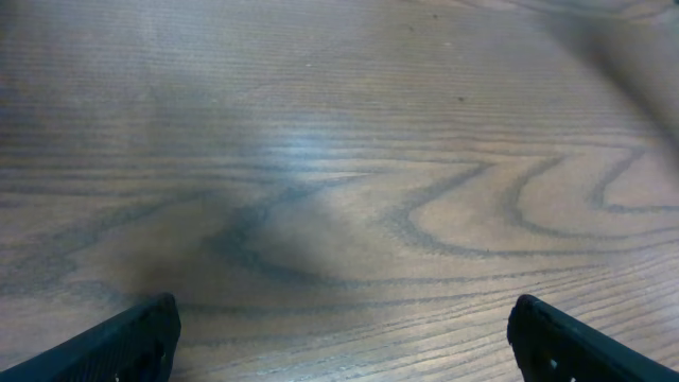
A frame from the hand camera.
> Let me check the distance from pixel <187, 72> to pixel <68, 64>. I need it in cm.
That's roughly 6.8 cm.
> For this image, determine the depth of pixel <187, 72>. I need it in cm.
It's about 23.2 cm away.
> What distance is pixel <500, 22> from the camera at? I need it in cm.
Approximately 36.2 cm.
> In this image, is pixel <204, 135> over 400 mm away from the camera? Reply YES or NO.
NO.
